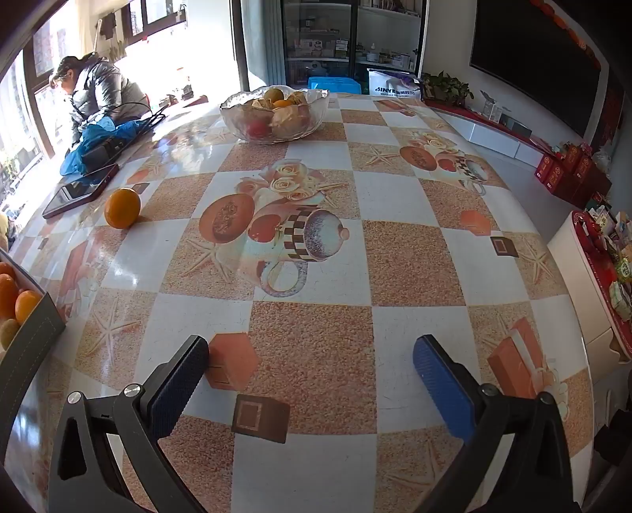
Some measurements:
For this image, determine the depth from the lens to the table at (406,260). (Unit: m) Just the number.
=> 0.143
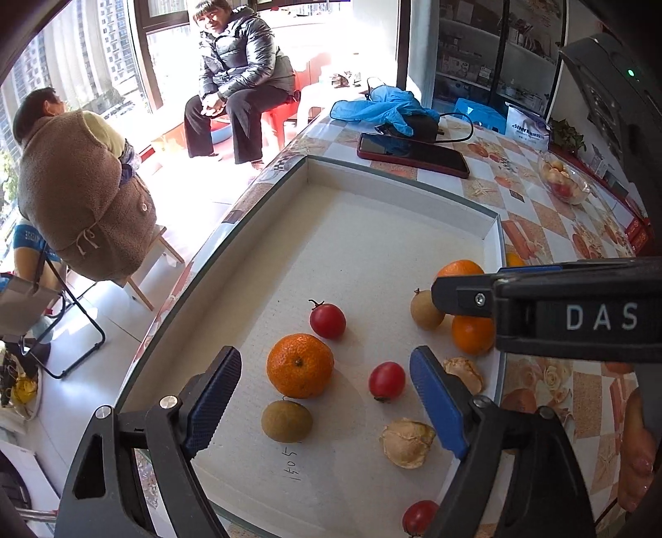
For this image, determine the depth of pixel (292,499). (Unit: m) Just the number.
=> 0.107
